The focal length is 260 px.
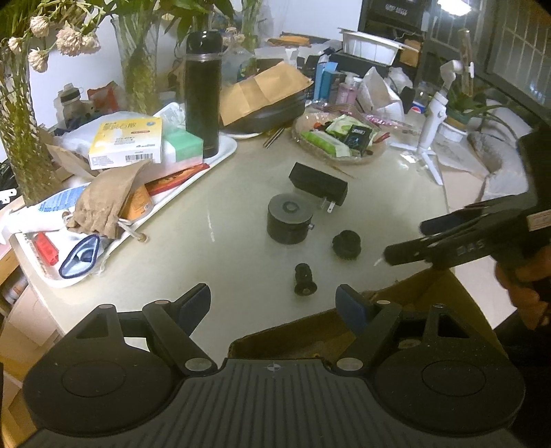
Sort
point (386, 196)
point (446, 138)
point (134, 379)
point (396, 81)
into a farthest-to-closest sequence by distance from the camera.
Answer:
point (446, 138) > point (396, 81) > point (386, 196) > point (134, 379)

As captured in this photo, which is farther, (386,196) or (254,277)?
(386,196)

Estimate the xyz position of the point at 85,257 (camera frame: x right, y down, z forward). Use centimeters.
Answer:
(-21.2, 3.1, 23.1)

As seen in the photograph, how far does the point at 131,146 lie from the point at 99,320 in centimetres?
30.4

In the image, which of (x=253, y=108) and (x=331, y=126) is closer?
(x=253, y=108)

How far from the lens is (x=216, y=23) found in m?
0.49

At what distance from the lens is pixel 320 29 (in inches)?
43.62

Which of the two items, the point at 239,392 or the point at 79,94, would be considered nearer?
the point at 239,392

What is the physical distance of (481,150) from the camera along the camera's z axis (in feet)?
4.10

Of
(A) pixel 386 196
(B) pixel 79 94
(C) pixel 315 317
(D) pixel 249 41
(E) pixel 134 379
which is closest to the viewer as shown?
(E) pixel 134 379

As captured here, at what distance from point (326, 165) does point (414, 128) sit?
1.414 feet

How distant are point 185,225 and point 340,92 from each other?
650mm

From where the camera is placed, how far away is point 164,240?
1.056 ft

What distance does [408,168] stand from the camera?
55.2cm

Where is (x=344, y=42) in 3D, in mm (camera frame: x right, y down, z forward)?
(272, -716, 760)

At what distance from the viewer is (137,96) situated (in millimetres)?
399

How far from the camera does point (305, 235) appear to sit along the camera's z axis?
13.45 inches

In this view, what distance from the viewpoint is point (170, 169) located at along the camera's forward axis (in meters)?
0.39

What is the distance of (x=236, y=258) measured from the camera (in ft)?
1.03

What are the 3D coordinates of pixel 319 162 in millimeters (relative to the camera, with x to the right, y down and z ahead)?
(95, -138, 506)

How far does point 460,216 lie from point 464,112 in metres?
1.64

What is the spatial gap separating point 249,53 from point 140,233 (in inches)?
26.07

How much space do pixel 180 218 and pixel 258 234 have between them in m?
0.12
